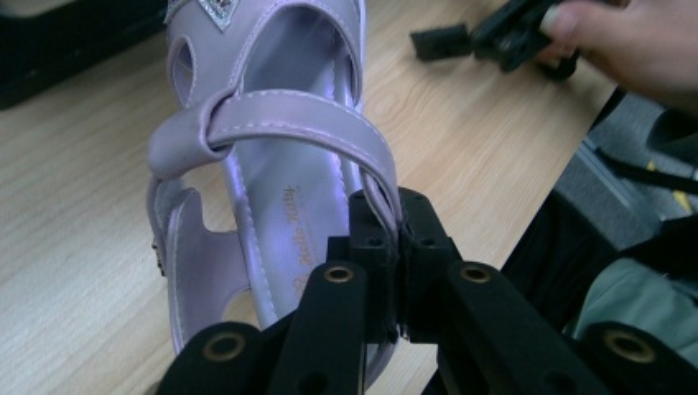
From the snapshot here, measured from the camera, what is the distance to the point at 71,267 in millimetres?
163

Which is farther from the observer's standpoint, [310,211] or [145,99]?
[145,99]

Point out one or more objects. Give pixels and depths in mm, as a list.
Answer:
- ankle strap [280,124]: 71 mm

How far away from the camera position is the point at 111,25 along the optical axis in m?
0.188

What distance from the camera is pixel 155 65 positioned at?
0.660 feet

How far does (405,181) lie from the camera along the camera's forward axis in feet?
0.779

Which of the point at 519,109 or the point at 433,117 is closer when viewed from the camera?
the point at 433,117

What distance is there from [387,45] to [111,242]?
21.7 centimetres

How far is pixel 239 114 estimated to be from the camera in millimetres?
72

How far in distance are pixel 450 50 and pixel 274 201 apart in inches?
7.39

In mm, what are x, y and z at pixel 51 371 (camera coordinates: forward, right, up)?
(151, -126, -74)

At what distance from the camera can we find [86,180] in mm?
175

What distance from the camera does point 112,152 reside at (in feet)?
0.596

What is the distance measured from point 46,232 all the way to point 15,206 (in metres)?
0.018

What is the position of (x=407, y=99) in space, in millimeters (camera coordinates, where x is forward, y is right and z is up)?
(257, 42, 71)

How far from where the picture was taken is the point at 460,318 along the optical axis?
67 mm

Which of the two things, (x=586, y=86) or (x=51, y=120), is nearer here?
(x=51, y=120)

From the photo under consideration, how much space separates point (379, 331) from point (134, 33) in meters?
0.207
